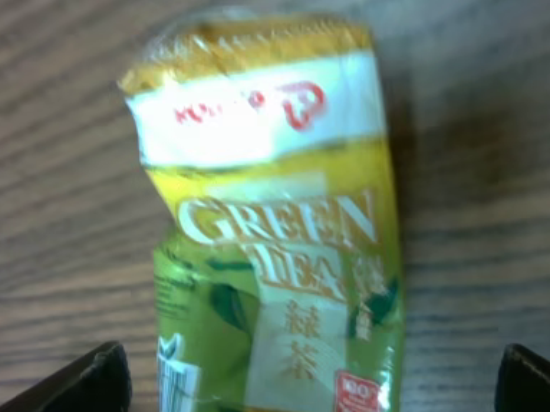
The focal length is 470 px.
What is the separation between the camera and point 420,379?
0.148 metres

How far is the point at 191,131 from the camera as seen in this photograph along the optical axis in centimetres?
9.7

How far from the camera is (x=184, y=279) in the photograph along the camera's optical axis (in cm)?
12.8

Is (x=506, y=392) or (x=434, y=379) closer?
(x=506, y=392)

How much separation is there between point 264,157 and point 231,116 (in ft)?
0.034

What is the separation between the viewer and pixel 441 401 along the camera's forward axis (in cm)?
14.8

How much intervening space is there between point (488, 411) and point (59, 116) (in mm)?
169

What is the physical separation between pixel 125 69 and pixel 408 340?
0.123m

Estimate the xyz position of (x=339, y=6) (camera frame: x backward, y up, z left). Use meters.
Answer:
(-0.127, 0.055, -0.018)

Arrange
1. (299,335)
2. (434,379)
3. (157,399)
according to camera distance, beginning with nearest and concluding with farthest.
(299,335) → (434,379) → (157,399)

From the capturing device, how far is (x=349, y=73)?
0.091m

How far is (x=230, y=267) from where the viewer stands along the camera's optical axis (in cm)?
12.3

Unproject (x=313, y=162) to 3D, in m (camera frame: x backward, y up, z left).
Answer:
(-0.094, 0.009, -0.008)

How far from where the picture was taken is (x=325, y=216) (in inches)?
3.89

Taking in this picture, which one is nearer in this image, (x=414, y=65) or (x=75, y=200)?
(x=414, y=65)

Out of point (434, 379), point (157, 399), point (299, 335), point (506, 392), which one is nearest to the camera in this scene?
point (506, 392)

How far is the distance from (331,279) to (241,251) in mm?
23

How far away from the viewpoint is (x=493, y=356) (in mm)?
139

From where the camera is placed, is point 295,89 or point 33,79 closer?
point 295,89

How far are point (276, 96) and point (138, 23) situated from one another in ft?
0.245

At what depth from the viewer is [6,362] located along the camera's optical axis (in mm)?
192

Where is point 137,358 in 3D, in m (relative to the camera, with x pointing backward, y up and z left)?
(-0.175, -0.056, 0.050)
